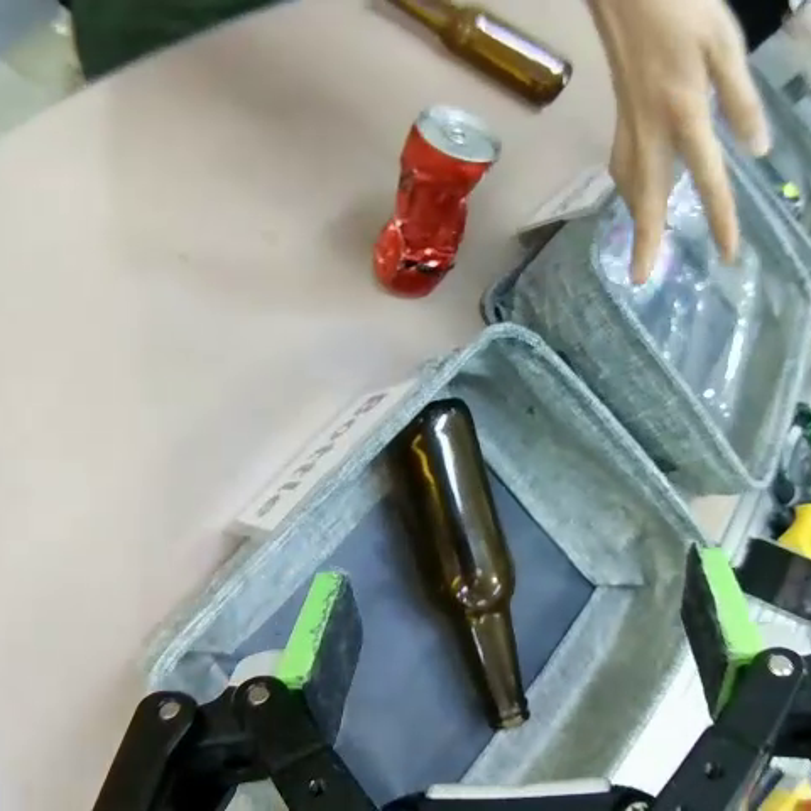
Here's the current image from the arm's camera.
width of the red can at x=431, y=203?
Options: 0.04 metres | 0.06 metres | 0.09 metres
0.04 metres

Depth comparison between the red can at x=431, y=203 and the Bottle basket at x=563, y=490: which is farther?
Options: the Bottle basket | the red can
the Bottle basket

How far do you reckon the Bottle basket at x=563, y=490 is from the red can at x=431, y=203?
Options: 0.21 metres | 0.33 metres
0.21 metres

